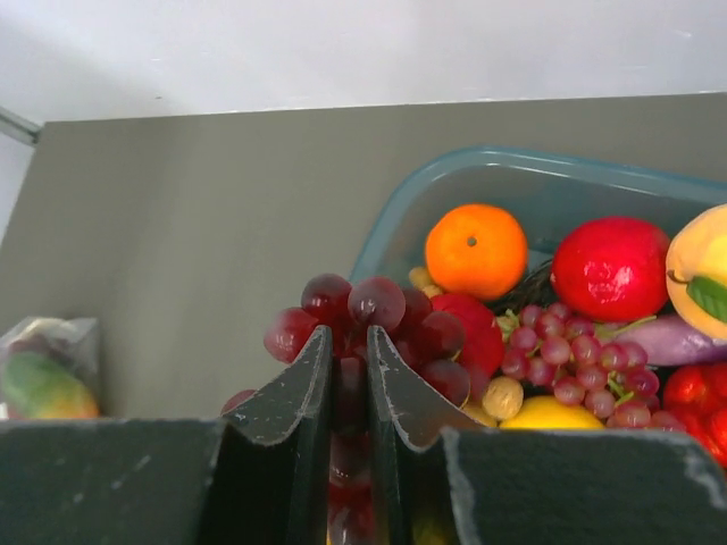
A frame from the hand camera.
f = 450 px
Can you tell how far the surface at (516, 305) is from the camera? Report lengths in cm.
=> The surface at (516, 305) sits 33.1 cm from the camera.
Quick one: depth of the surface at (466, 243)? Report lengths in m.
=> Seen from the camera, the surface at (466, 243) lies at a depth of 0.322 m.
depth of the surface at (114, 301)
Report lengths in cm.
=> The surface at (114, 301) appears at a camera distance of 54.1 cm.
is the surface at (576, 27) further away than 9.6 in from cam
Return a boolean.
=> true
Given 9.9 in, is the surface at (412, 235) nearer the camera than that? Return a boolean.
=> false
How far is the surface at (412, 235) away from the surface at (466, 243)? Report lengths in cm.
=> Between the surface at (412, 235) and the surface at (466, 243), the distance is 4.8 cm.
